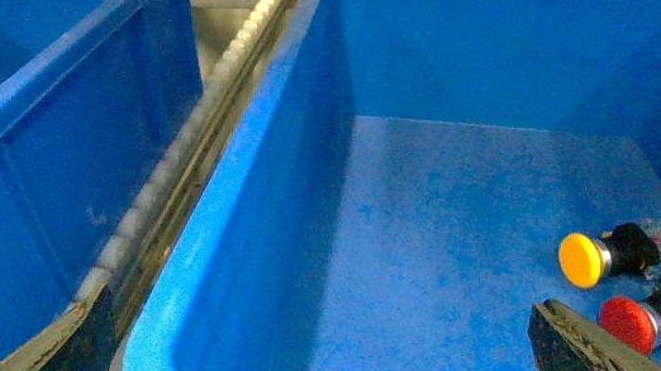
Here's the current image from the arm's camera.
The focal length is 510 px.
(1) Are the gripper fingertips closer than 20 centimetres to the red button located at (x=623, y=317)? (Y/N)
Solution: N
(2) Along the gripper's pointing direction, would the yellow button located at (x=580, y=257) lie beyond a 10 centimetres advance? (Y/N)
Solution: Y
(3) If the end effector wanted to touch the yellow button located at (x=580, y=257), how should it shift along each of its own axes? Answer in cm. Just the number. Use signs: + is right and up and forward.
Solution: [21.1, -14.8, 21.7]
